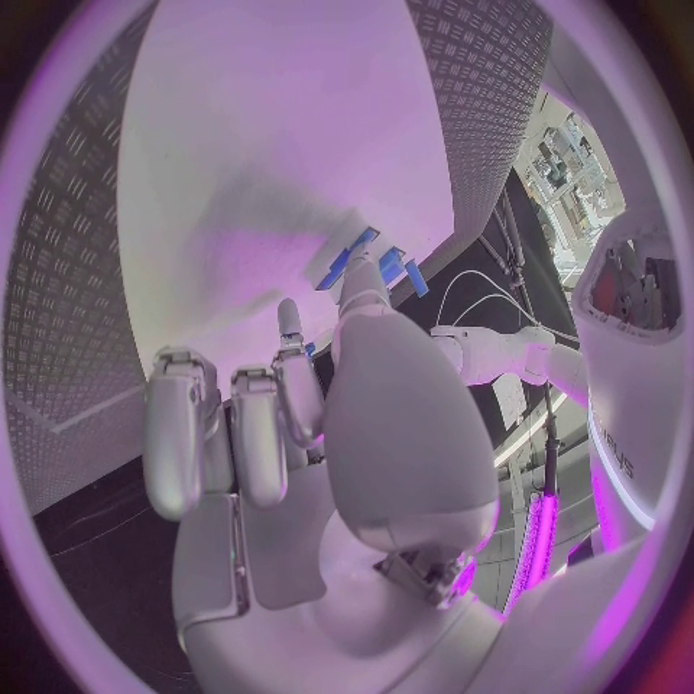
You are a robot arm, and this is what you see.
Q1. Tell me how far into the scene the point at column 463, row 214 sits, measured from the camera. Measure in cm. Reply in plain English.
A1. The depth of the point at column 463, row 214 is 24.1 cm.

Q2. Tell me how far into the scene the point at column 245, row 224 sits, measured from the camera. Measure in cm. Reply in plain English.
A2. The depth of the point at column 245, row 224 is 7.5 cm.

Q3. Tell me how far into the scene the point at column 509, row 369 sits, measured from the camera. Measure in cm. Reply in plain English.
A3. The depth of the point at column 509, row 369 is 36.4 cm.

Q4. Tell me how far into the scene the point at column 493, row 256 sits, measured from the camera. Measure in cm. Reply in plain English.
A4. The depth of the point at column 493, row 256 is 53.5 cm.

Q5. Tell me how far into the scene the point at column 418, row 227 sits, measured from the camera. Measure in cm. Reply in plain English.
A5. The depth of the point at column 418, row 227 is 19.0 cm.

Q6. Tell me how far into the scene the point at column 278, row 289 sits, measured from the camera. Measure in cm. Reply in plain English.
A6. The depth of the point at column 278, row 289 is 13.8 cm.

